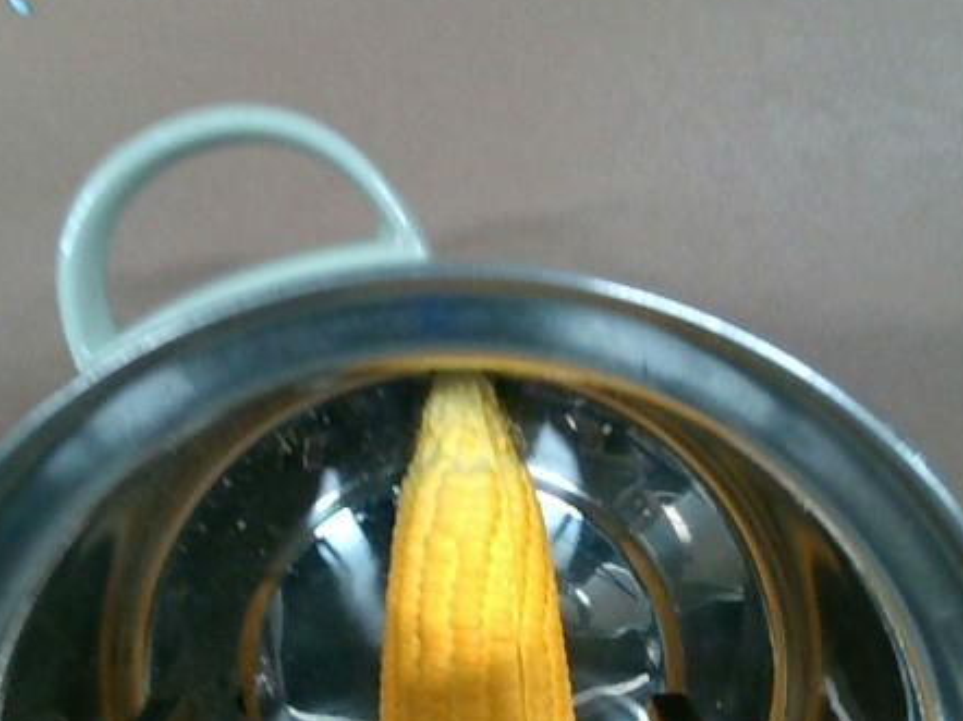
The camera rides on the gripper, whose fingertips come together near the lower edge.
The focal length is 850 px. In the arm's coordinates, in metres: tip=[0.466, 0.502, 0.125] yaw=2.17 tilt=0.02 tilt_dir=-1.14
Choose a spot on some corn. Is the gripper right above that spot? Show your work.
Corn: pixel (478, 643)
Spot straight below the gripper: (427, 684)
Offset right in the picture ≈ 0.011 m
Offset up in the picture ≈ 0.008 m
Picture right, in the arm's axes = (cos(yaw), sin(yaw)) = (cos(2.17), sin(2.17)) = (-0.564, 0.826)
Picture up, in the arm's axes = (-sin(yaw), cos(yaw)) = (-0.826, -0.564)
Move = offset right × picture right + offset up × picture up = 0.011 × (-0.564, 0.826) + 0.008 × (-0.826, -0.564) = (-0.013, 0.005) m
Goal = tip + move = (0.466, 0.502) + (-0.013, 0.005) = (0.453, 0.507) m
Distance to move = √((-0.013)² + 0.005²) = 0.014 m
Lined up (within 0.02 m)? 0.014 < 0.02, so yes
